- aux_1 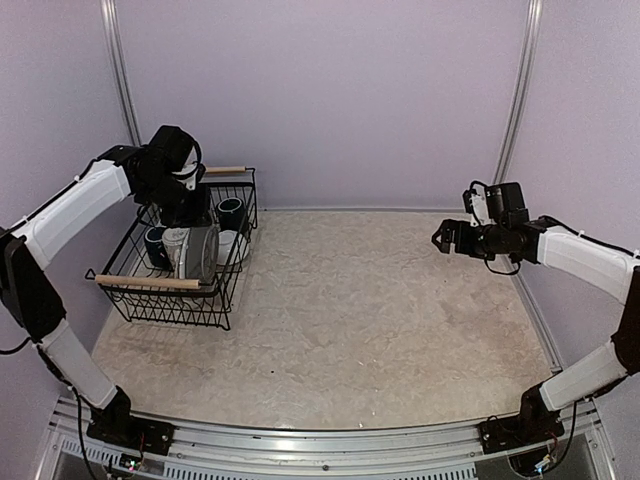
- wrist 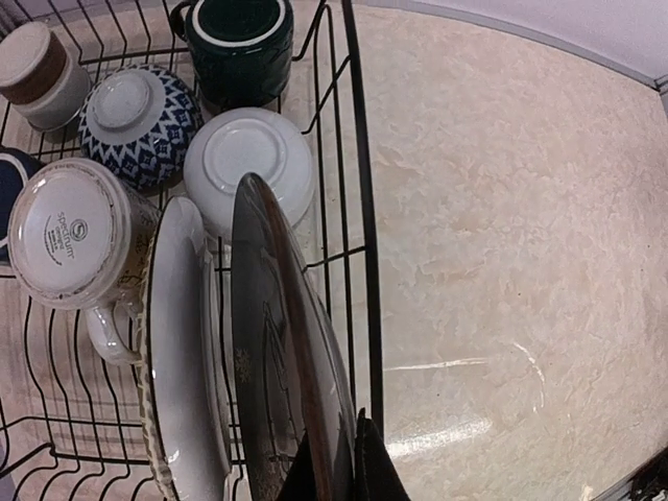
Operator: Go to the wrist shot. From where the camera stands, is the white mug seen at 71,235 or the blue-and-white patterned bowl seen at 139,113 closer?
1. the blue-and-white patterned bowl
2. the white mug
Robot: 2
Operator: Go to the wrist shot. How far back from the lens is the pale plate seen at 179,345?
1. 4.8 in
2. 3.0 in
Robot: 1
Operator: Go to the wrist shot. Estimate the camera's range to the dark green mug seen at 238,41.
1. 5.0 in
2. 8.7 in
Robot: 2
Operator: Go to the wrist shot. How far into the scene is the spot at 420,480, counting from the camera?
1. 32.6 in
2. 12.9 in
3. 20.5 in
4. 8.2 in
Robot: 2
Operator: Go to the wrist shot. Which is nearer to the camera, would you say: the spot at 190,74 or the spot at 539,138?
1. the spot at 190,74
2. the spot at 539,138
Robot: 1
